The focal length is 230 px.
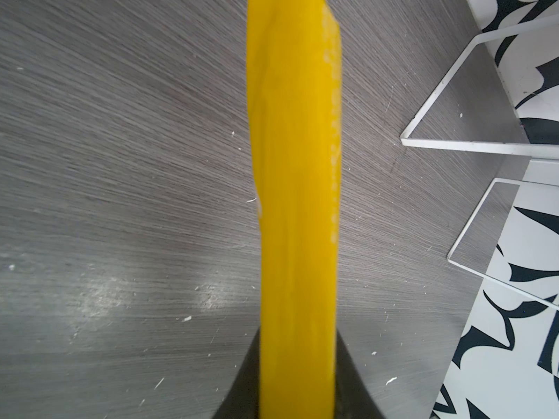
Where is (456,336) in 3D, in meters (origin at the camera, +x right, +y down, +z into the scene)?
(0.442, 0.294, 0.563)

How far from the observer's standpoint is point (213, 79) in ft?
0.57

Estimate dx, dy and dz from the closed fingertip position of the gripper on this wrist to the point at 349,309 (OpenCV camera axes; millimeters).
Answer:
(92, 82, 229)

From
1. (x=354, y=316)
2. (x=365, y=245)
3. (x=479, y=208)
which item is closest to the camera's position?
(x=365, y=245)

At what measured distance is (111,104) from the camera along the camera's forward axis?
0.503 feet

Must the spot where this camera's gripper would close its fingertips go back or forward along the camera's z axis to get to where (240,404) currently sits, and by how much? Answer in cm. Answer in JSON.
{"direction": "back", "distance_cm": 3.7}

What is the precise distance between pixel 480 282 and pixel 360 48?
632 mm

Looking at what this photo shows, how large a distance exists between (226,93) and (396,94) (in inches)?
8.14

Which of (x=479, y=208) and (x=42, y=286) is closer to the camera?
(x=42, y=286)

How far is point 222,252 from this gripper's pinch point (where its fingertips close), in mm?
131

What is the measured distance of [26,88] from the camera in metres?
0.14

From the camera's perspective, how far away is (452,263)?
16.84 inches

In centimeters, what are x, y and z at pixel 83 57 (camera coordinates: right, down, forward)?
(-11.4, -8.3, 14.2)

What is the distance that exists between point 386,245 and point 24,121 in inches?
14.41

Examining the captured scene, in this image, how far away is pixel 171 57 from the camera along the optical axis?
0.527 feet

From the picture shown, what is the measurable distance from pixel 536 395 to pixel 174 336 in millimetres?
784

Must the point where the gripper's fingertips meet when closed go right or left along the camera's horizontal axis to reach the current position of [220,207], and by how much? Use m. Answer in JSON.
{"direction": "left", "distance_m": 0.055}

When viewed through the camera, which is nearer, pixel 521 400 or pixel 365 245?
pixel 365 245

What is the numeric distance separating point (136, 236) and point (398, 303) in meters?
0.39

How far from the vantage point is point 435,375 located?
552 millimetres

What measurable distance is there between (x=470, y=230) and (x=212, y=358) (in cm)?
52.3

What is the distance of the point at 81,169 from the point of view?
15.5 cm

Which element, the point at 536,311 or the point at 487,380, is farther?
the point at 487,380

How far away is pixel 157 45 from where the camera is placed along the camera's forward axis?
0.15 metres

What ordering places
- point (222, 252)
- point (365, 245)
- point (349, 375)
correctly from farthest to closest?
point (365, 245) > point (222, 252) > point (349, 375)

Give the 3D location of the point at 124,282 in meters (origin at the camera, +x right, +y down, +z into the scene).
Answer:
(-0.113, 0.050, 0.183)

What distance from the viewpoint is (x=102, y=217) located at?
0.546 feet
